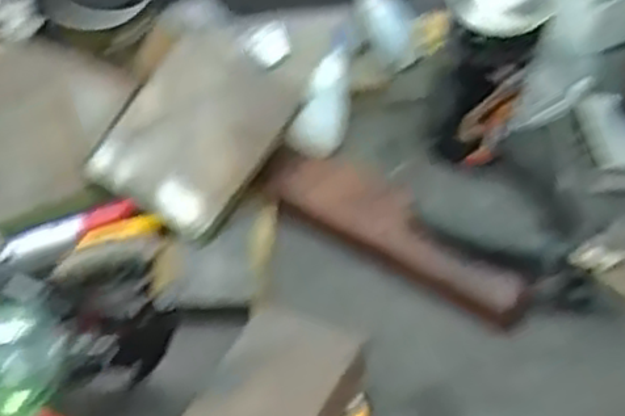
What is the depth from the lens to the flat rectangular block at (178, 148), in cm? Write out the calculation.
Edges: (235, 37), (121, 197)
Actual size across the view ≈ 12.9 cm
Size in the image = √((235 − 121)² + (197 − 37)²) = 196 px
Focal length ≈ 860 px
Depth = focal length × actual size ÷ size in the image = 860 × 12.9 ÷ 196 = 56.6 cm
